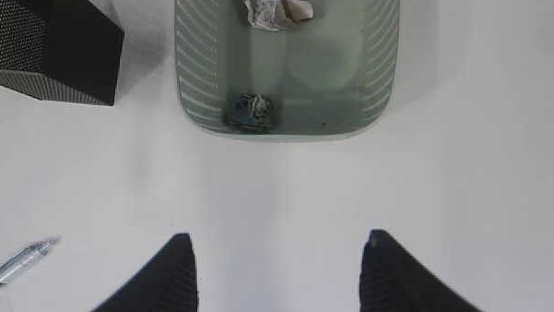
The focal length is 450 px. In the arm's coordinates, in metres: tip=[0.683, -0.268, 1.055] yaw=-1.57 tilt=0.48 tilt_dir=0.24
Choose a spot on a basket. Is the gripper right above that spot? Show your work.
Basket: at (190, 37)
Going straight down, the gripper lands at: (306, 191)
Error right in the image ~ -0.087 m
Error up in the image ~ 0.120 m
Image right, in the arm's axes = (cos(yaw), sin(yaw)) = (cos(-1.57), sin(-1.57)) = (0.001, -1.000)
Image up, in the arm's axes = (-sin(yaw), cos(yaw)) = (1.000, 0.001)
Move = error right * image right + error up * image up = -0.087 * (0.001, -1.000) + 0.120 * (1.000, 0.001) = (0.120, 0.087) m
Goal = tip + move = (0.683, -0.268) + (0.120, 0.087) = (0.803, -0.181) m
Length of the move = sqrt(0.120**2 + 0.087**2) = 0.148 m
Lined up (within 0.02 m)? 0.148 >= 0.02, so no
